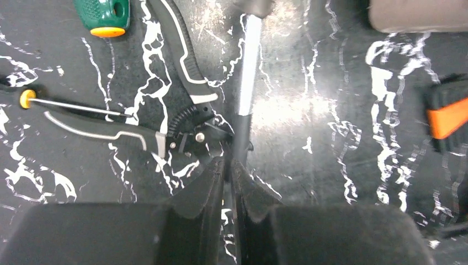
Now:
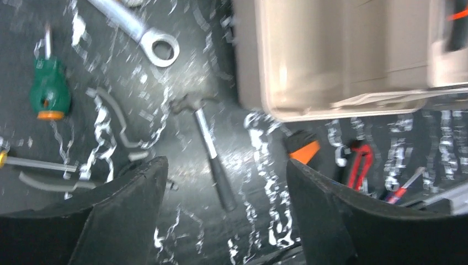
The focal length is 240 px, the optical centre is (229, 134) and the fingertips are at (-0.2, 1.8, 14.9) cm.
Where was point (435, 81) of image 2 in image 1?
out of view
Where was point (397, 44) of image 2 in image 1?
out of view
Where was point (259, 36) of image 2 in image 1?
out of view
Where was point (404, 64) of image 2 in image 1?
out of view
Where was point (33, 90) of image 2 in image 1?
out of view
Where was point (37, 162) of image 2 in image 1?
[73, 103]
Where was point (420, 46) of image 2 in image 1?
out of view
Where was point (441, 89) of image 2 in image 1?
out of view
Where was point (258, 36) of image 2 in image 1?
out of view
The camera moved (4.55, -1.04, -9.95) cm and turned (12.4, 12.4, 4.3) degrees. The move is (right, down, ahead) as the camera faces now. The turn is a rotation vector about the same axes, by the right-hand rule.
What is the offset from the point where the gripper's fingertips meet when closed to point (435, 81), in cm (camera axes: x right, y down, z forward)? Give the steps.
Same point in image 1: out of view, so can't triangulate
Estimated depth ≈ 20.9 cm
Right of the camera ≈ 18.3 cm
Down from the camera ≈ -4.7 cm
Offset = (right, down, depth) − fingertips = (18.3, -4.7, 20.9) − (-0.2, 1.8, 14.9) = (18.5, -6.5, 6.0) cm
Between the fingers? no
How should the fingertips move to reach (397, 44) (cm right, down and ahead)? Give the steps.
Same point in image 1: out of view, so can't triangulate
Estimated depth ≈ 23.5 cm
Right of the camera ≈ 16.7 cm
Down from the camera ≈ -9.0 cm
Offset = (right, down, depth) − fingertips = (16.7, -9.0, 23.5) − (-0.2, 1.8, 14.9) = (16.9, -10.8, 8.6) cm
Between the fingers? no
